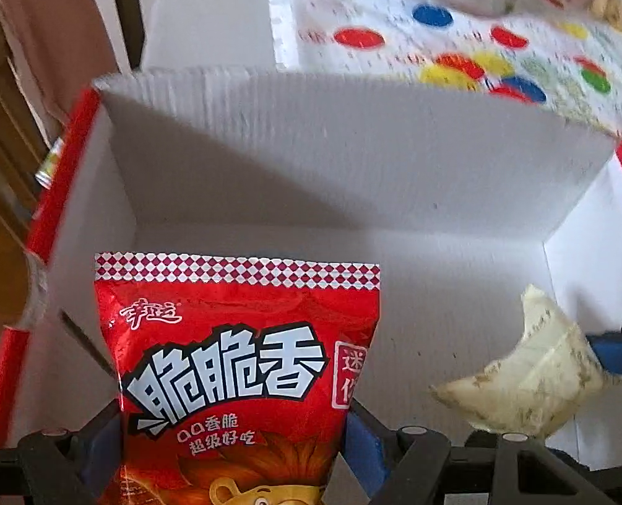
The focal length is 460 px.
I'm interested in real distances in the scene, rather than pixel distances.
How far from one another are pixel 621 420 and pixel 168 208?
269 millimetres

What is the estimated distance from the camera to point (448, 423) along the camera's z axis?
0.213m

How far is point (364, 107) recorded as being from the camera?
19.9cm

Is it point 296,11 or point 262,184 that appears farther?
point 296,11

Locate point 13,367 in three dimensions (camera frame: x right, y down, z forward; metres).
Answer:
(-0.086, 0.033, 0.112)

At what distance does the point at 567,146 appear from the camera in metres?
0.208

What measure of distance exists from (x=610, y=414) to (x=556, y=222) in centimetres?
11.9

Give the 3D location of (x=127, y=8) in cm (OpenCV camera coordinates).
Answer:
(-25.8, -37.6, 59.2)

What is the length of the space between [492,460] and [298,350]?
5.4 centimetres

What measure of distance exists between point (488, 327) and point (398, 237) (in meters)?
0.073

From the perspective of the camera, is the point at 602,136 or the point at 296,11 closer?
the point at 602,136

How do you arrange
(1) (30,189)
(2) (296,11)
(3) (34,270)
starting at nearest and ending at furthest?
(3) (34,270) → (2) (296,11) → (1) (30,189)

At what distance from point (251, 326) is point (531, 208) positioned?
0.207 m

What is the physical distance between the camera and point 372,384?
222mm

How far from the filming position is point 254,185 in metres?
0.235

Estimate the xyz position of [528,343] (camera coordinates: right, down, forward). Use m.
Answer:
(0.086, 0.033, 0.164)

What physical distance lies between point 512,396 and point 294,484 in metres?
0.089

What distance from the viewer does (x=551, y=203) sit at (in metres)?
0.246

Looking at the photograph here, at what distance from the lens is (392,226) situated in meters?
0.267

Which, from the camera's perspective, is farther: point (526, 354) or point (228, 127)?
point (228, 127)

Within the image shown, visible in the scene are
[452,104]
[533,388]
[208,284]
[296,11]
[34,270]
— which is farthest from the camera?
[296,11]

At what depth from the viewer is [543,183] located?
0.763 ft

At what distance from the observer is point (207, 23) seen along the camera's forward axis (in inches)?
14.98
